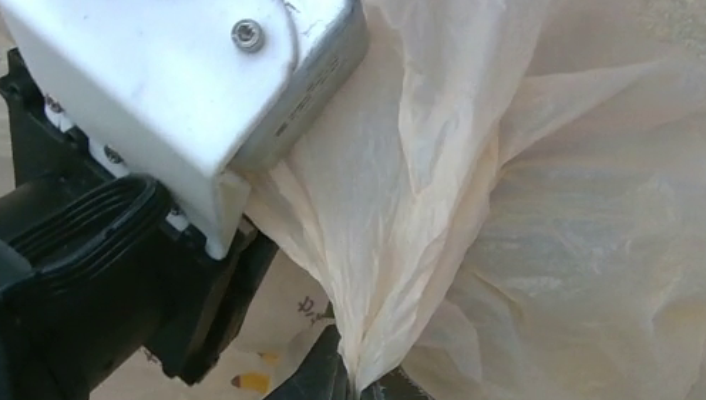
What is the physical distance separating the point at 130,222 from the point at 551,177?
17.7 cm

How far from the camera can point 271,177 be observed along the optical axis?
0.425ft

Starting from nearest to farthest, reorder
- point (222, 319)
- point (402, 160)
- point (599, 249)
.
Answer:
point (402, 160)
point (222, 319)
point (599, 249)

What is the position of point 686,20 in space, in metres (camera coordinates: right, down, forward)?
(0.165, -0.088, 0.306)

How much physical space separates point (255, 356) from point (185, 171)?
23.5 centimetres

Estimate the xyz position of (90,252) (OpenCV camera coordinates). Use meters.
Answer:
(-0.060, 0.012, 0.141)

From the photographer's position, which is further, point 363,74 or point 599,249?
point 599,249

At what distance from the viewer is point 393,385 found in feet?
0.329

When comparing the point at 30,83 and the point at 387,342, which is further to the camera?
the point at 30,83

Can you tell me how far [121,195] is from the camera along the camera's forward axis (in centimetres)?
14.5

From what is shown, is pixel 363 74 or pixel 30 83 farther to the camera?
pixel 30 83

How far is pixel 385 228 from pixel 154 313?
0.247 ft

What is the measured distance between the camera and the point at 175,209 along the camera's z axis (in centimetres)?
14.4

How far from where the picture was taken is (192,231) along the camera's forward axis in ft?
0.480

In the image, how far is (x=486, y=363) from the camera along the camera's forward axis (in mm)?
258

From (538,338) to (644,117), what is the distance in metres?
0.103

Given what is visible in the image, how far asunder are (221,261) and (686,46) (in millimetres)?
264

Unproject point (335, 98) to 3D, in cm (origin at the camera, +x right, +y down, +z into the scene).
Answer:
(-0.4, -2.2, 13.5)

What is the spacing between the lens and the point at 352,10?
115mm

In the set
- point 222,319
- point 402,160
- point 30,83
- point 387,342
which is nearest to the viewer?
point 387,342

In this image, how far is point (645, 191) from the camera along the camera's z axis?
25.7 centimetres

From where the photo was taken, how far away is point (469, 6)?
14.4 cm

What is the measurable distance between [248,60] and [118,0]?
2.6cm
